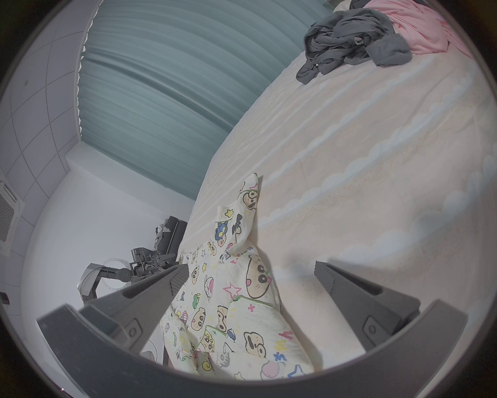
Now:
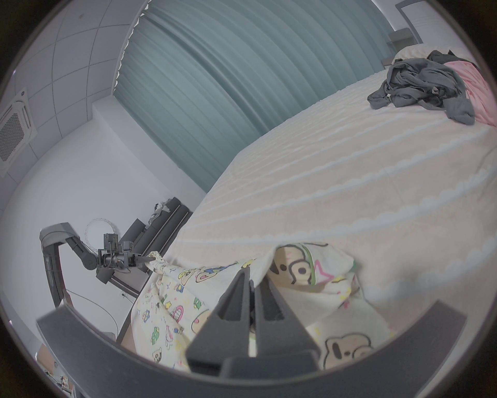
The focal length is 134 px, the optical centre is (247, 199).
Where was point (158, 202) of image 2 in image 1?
[157, 226]
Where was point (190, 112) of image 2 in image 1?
[157, 133]
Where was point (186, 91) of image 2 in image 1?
[146, 116]
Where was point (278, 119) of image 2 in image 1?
[239, 114]
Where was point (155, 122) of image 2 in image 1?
[128, 153]
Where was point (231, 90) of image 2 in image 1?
[187, 101]
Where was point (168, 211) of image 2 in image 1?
[168, 231]
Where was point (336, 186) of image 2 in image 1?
[264, 182]
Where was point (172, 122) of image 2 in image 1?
[144, 148]
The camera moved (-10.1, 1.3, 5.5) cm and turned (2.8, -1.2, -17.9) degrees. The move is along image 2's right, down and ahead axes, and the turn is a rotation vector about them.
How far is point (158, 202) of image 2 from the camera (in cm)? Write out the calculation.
Match in image 1: (157, 226)
Lens distortion: too large to triangulate
Estimated depth ≈ 199.3 cm
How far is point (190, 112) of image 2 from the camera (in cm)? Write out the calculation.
Match in image 1: (157, 133)
Lens distortion: too large to triangulate
Estimated depth ≈ 144.6 cm
